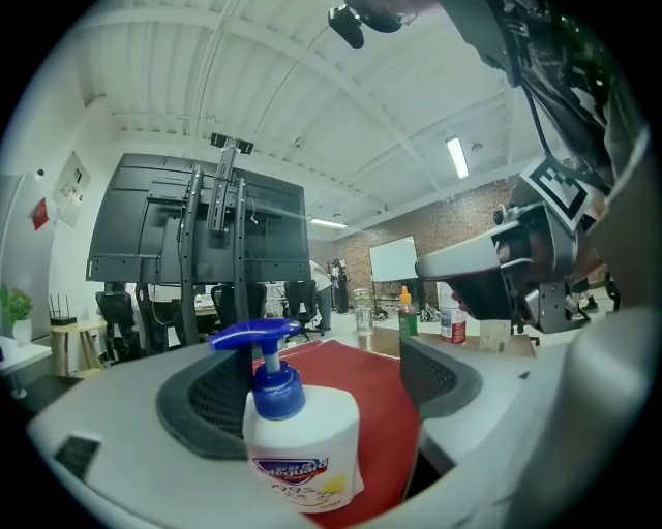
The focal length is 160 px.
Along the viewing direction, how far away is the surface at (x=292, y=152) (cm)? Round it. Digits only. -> 218
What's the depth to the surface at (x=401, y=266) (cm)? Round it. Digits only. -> 338
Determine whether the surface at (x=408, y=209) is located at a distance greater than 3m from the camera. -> Yes
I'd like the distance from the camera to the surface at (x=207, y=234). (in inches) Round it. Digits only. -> 25
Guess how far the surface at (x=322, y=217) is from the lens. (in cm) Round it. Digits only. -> 495
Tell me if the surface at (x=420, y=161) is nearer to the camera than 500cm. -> Yes
